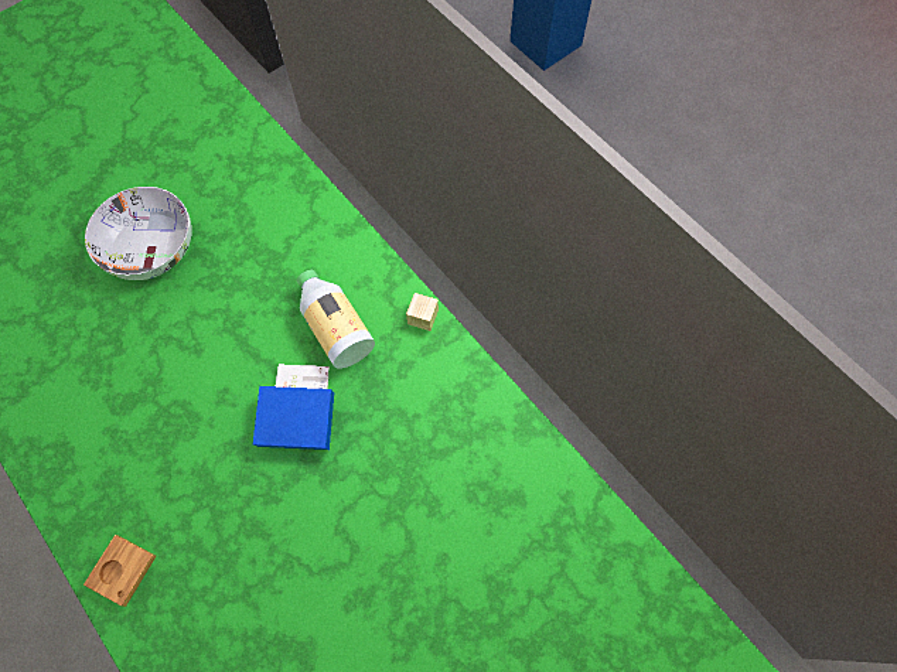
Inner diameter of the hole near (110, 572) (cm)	3
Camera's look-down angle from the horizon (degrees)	67
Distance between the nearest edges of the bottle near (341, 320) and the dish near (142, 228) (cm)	17
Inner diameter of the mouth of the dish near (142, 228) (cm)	15
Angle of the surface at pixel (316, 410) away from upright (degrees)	81
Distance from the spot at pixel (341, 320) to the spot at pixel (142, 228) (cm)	38
